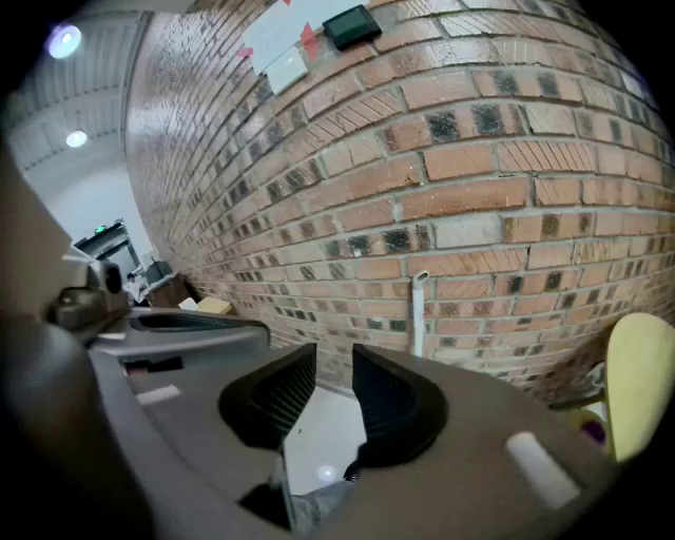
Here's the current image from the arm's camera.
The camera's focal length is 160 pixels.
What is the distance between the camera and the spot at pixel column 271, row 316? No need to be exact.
71 cm

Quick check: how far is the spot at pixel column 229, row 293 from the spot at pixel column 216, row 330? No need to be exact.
97 cm

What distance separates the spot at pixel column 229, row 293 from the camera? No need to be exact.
85 cm

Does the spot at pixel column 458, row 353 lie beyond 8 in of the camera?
yes

